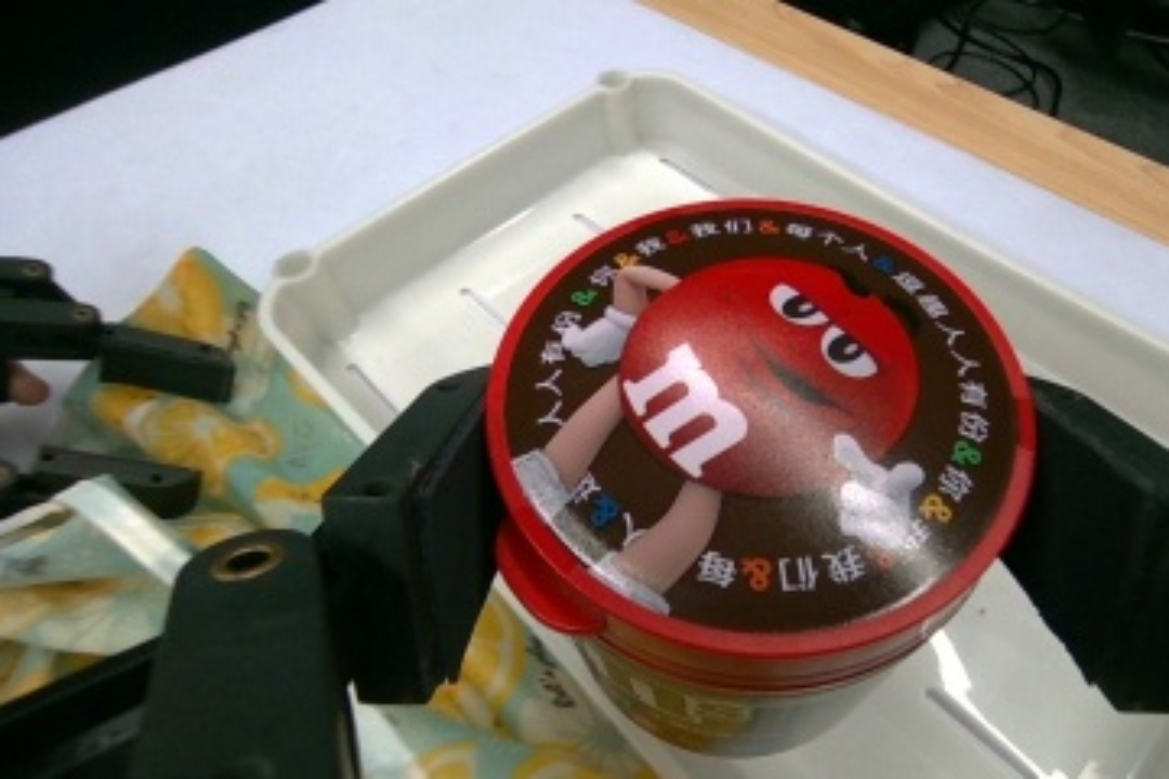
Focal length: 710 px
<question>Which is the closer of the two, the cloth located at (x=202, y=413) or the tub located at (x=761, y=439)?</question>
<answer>The tub, it seems.</answer>
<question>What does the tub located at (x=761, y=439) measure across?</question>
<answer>About 2.6 in across.</answer>
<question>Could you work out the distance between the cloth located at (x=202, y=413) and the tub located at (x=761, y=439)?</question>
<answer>They're about 9.0 in apart.</answer>
